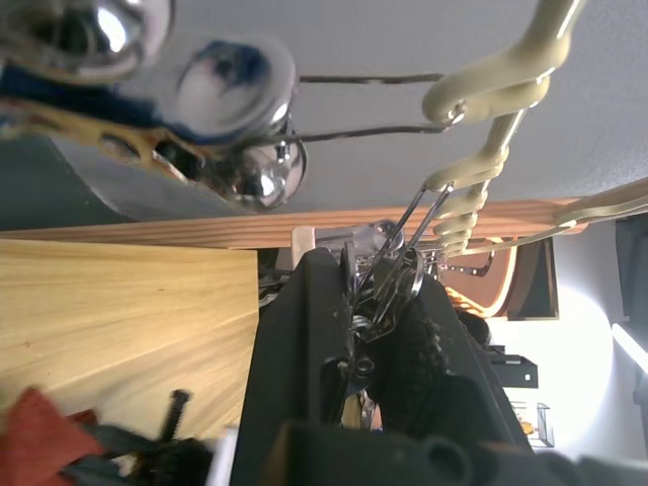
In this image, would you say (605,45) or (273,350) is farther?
(605,45)

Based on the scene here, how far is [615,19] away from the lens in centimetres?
31.2

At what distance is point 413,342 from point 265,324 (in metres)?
0.03

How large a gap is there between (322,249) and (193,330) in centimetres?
43.0

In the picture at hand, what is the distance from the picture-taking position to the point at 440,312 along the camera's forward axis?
7.1cm

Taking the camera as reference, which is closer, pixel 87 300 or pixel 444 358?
pixel 444 358

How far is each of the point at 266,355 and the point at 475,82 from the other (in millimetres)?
67

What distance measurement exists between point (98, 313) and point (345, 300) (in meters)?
0.34

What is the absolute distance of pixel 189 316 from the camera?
18.53 inches

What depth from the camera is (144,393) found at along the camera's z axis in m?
0.38

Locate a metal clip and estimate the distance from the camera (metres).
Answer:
(390, 273), 0.079 metres

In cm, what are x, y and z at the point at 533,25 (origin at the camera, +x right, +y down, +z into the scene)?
(4.3, -4.4, 8.0)

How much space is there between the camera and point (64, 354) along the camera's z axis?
30.2cm

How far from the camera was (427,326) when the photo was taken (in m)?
0.07

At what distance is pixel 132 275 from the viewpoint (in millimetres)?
386

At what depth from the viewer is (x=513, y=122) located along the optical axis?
0.345 ft

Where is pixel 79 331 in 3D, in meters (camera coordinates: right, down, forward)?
(-0.197, 0.072, 0.318)

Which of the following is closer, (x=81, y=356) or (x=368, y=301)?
(x=368, y=301)
